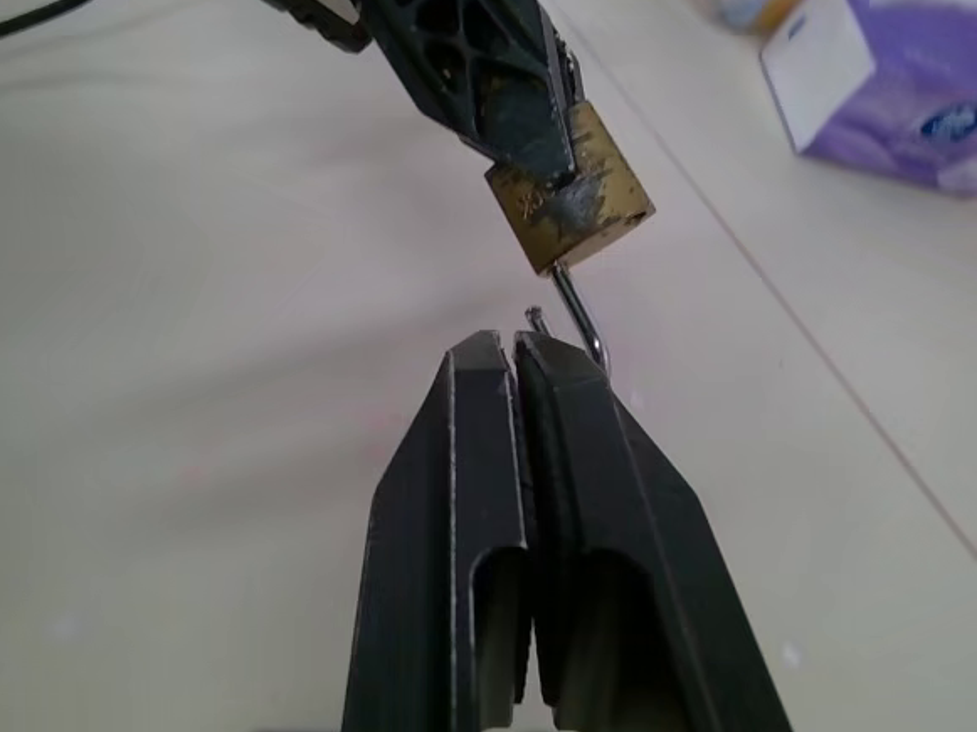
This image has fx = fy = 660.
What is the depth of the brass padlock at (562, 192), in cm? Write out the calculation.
Real span ≈ 2.4 cm
Edge pixels: (512, 224), (622, 156)
Apparent span = √((622 - 512)² + (224 - 156)²) = 129 px
Depth = focal length · real span / apparent span = 660 · 2.4 / 129 = 12.3 cm
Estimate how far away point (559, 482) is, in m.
0.063
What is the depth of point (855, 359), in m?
0.276
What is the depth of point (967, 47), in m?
0.321
